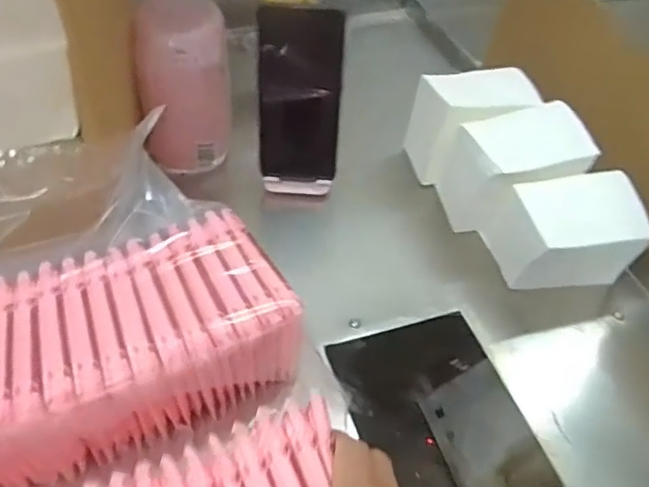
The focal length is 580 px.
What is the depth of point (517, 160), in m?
0.494
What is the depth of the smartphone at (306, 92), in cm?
53.4
